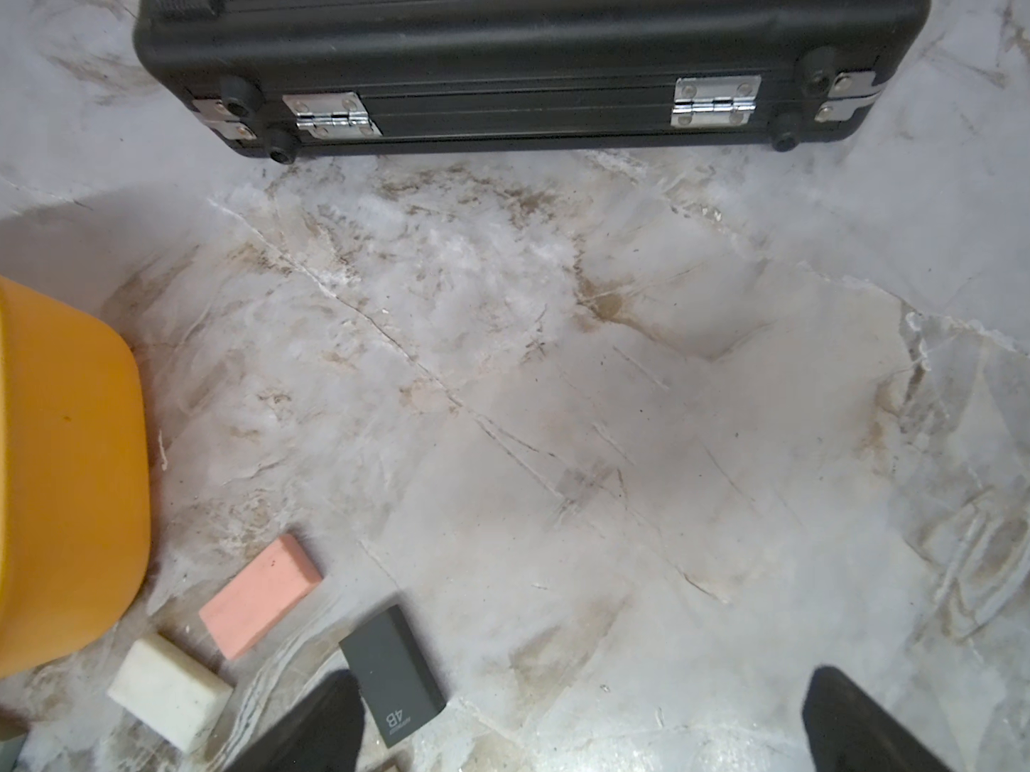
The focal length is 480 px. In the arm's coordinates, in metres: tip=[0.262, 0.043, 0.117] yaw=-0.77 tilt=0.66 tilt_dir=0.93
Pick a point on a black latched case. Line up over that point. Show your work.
Black latched case: pixel (295, 74)
Going straight down, the gripper lands at: (613, 604)
Error right in the picture ≈ -0.119 m
Error up in the picture ≈ 0.189 m
Picture right, in the arm's axes = (cos(yaw), sin(yaw)) = (cos(-0.77), sin(-0.77)) = (0.718, -0.696)
Picture up, in the arm's axes = (-sin(yaw), cos(yaw)) = (0.696, 0.718)
Move = error right × picture right + error up × picture up = -0.119 × (0.718, -0.696) + 0.189 × (0.696, 0.718) = (0.046, 0.219) m
Target = tip + move = (0.262, 0.043) + (0.046, 0.219) = (0.308, 0.262) m
Distance to move = √(0.046² + 0.219²) = 0.224 m
Lined up before the move (within 0.02 m)? 0.224 ≥ 0.02, so no
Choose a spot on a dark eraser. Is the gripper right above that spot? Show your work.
Dark eraser: pixel (386, 660)
Going straight down, the gripper lands at: (613, 604)
Error right in the picture ≈ -0.090 m
Error up in the picture ≈ -0.021 m
Picture right, in the arm's axes = (cos(yaw), sin(yaw)) = (cos(-0.77), sin(-0.77)) = (0.718, -0.696)
Picture up, in the arm's axes = (-sin(yaw), cos(yaw)) = (0.696, 0.718)
Move = error right × picture right + error up × picture up = -0.090 × (0.718, -0.696) + (-0.021) × (0.696, 0.718) = (-0.079, 0.048) m
Target = tip + move = (0.262, 0.043) + (-0.079, 0.048) = (0.183, 0.091) m
Distance to move = √((-0.079)² + 0.048²) = 0.092 m
Lined up (within 0.02 m)? 0.092 ≥ 0.02, so no
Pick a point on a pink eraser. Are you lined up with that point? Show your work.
Pink eraser: pixel (281, 577)
Going straight down, the gripper lands at: (613, 604)
Error right in the picture ≈ -0.138 m
Error up in the picture ≈ 0.009 m
Picture right, in the arm's axes = (cos(yaw), sin(yaw)) = (cos(-0.77), sin(-0.77)) = (0.718, -0.696)
Picture up, in the arm's axes = (-sin(yaw), cos(yaw)) = (0.696, 0.718)
Move = error right × picture right + error up × picture up = -0.138 × (0.718, -0.696) + 0.009 × (0.696, 0.718) = (-0.093, 0.103) m
Target = tip + move = (0.262, 0.043) + (-0.093, 0.103) = (0.169, 0.146) m
Distance to move = √((-0.093)² + 0.103²) = 0.139 m
Lined up (within 0.02 m)? 0.139 ≥ 0.02, so no
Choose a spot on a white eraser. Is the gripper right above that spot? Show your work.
White eraser: pixel (167, 689)
Going straight down, the gripper lands at: (613, 604)
Error right in the picture ≈ -0.183 m
Error up in the picture ≈ -0.034 m
Picture right, in the arm's axes = (cos(yaw), sin(yaw)) = (cos(-0.77), sin(-0.77)) = (0.718, -0.696)
Picture up, in the arm's axes = (-sin(yaw), cos(yaw)) = (0.696, 0.718)
Move = error right × picture right + error up × picture up = -0.183 × (0.718, -0.696) + (-0.034) × (0.696, 0.718) = (-0.155, 0.103) m
Target = tip + move = (0.262, 0.043) + (-0.155, 0.103) = (0.107, 0.146) m
Distance to move = √((-0.155)² + 0.103²) = 0.186 m
Lined up (within 0.02 m)? 0.186 ≥ 0.02, so no
